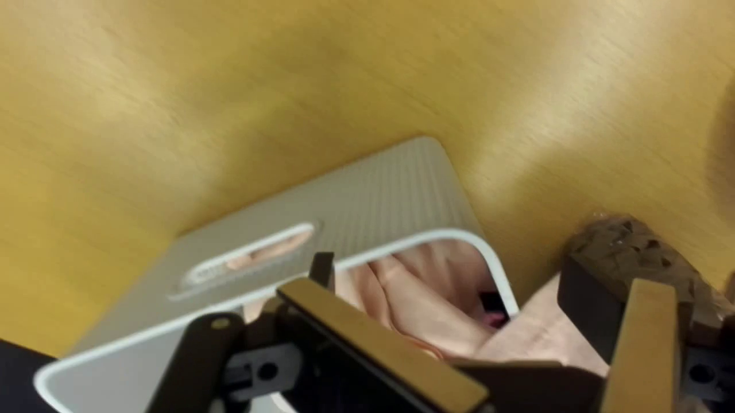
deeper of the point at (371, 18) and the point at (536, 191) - the point at (536, 191)
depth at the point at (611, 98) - 12.3 inches
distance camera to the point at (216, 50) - 12.2 inches
